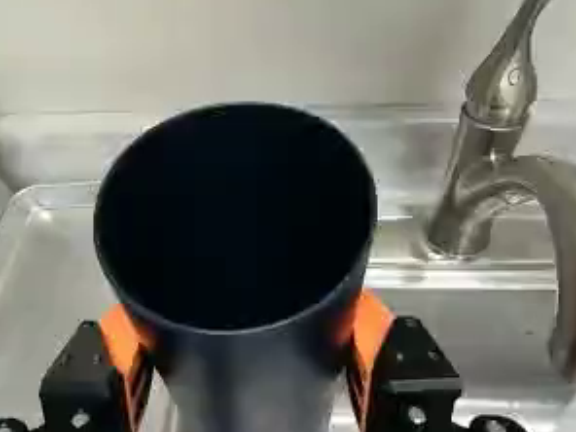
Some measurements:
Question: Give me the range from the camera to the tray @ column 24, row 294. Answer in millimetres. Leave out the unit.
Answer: 455

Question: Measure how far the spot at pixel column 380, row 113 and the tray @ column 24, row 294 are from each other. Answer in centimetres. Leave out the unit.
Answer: 41.0

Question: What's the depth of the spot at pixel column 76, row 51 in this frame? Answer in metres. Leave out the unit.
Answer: 0.447

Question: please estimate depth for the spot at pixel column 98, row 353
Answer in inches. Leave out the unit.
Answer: 5.1

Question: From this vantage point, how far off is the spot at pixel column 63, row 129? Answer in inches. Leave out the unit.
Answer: 19.3

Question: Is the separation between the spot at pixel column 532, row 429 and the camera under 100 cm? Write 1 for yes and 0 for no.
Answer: 1

